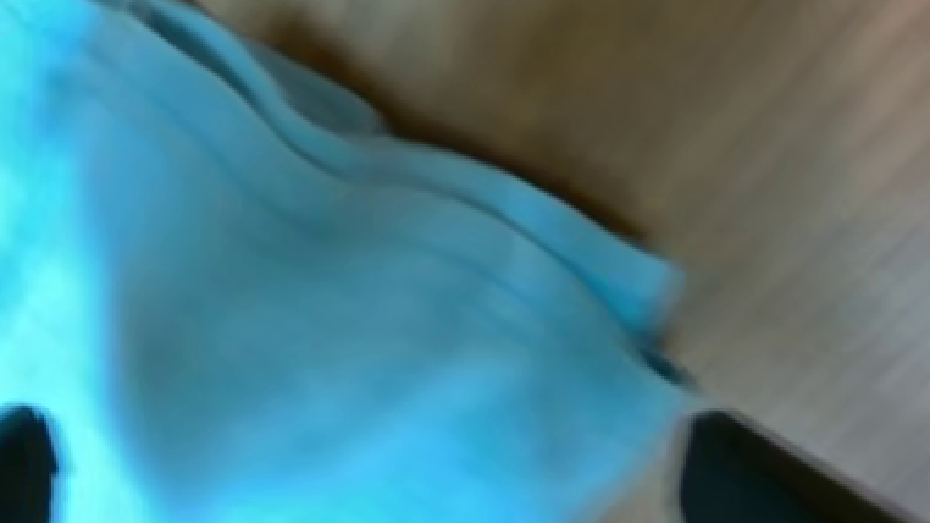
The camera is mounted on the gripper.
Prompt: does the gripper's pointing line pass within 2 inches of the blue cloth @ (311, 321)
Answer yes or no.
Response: Yes

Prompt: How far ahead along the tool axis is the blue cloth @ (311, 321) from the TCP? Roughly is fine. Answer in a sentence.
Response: Depth-wise, along the approach, the blue cloth @ (311, 321) lies in front of the fingers by 6 centimetres.

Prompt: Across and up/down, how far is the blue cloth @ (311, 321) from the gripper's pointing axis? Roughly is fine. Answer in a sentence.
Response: The in-plane displacement from the gripper axis to the blue cloth @ (311, 321) amounts to 1 centimetre to the left and 2 centimetres down.

